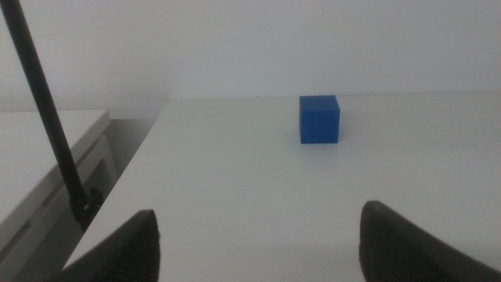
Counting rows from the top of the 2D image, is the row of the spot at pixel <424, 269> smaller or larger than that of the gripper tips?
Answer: Larger
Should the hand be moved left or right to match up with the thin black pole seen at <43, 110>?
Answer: Left
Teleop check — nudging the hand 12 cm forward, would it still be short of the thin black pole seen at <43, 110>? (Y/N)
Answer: Y
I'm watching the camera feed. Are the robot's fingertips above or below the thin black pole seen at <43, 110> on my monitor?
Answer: Below
